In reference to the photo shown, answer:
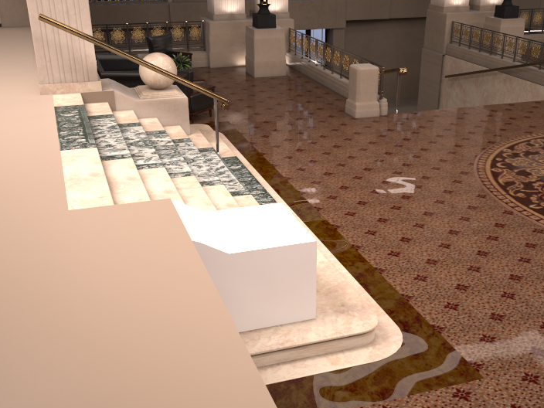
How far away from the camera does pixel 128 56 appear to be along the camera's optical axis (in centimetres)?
826

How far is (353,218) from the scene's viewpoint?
7.47 metres

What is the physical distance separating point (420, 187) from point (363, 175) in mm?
792

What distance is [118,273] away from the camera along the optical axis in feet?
13.8

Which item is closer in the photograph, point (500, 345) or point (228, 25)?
point (500, 345)

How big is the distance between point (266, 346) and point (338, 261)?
1.79 meters

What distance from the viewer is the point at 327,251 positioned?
669 centimetres

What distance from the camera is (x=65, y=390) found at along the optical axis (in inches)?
123

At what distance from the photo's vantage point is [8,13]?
561 inches

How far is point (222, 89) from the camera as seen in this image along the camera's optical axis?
44.4 feet

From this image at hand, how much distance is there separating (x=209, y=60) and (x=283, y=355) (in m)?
11.5

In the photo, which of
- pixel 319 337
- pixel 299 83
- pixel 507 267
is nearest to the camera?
pixel 319 337

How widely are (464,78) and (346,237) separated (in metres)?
10.7

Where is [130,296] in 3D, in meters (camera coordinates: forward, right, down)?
(3.95, -0.81, 0.54)

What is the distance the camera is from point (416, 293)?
5.88 m

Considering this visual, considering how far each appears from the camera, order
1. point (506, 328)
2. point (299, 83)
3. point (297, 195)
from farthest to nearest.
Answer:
point (299, 83) > point (297, 195) > point (506, 328)

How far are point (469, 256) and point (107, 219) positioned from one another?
3.50m

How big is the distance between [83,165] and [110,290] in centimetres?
242

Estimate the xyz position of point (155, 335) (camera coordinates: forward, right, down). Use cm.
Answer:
(355, -61, 69)

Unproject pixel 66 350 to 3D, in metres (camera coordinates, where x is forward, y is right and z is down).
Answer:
(3.44, -1.04, 0.74)

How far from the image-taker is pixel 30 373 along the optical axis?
10.7 ft

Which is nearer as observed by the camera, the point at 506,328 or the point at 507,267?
the point at 506,328

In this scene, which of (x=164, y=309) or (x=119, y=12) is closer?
(x=164, y=309)
